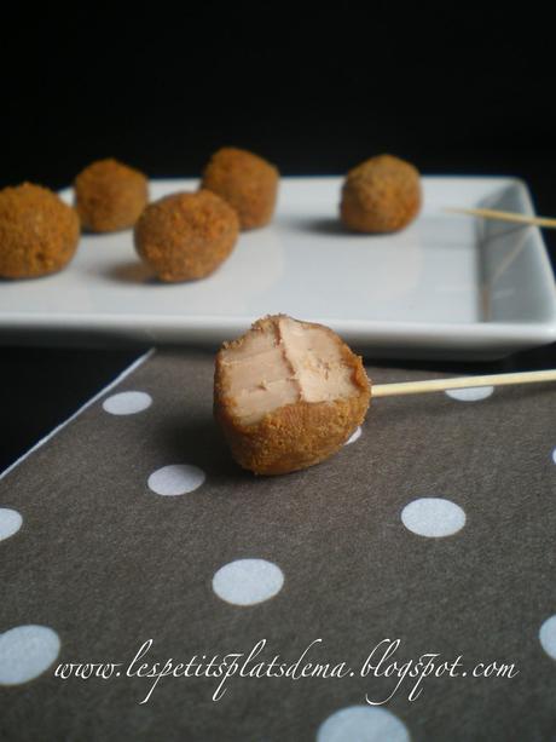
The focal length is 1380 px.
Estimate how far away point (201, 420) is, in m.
0.246
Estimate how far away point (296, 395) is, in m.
0.224
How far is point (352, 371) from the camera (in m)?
0.231
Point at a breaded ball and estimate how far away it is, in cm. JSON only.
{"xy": [288, 395], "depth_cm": 22.5}
